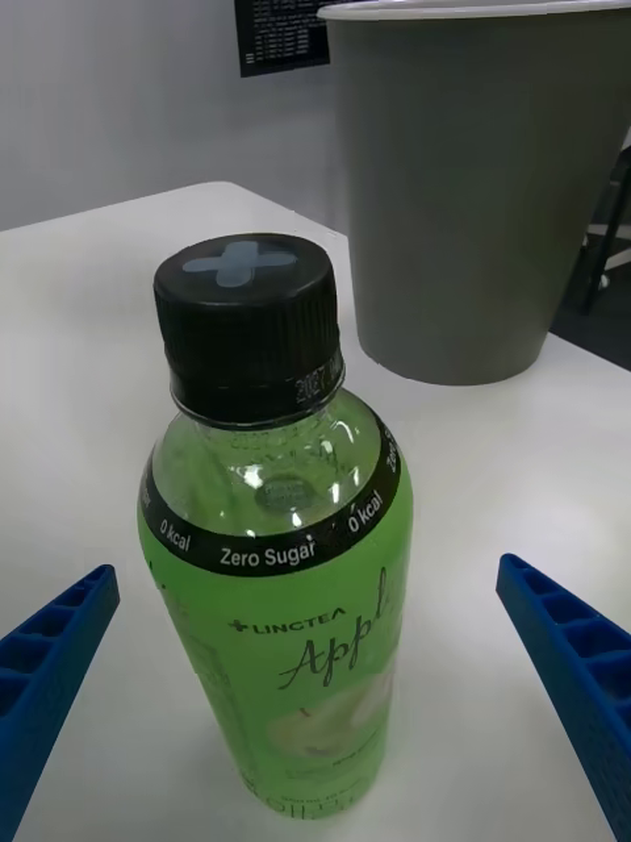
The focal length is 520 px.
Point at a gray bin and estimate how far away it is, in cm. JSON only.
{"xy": [475, 199], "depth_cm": 29.7}
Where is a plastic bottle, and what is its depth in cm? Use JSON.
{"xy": [276, 553], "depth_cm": 9.3}
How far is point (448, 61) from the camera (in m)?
0.252
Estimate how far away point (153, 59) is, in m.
1.428
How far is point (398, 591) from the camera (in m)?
0.121
